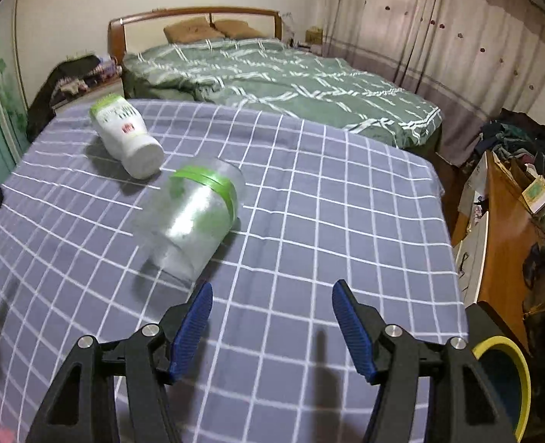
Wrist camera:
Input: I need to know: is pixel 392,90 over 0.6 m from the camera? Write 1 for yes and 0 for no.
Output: 1
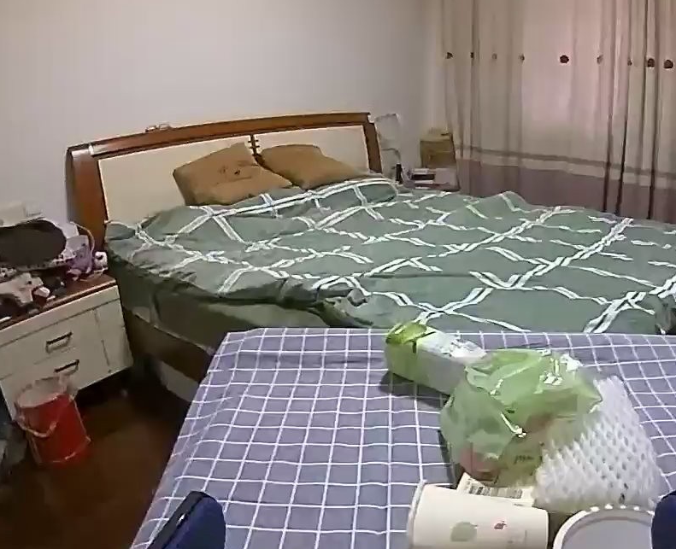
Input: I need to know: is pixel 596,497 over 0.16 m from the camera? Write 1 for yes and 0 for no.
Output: 1
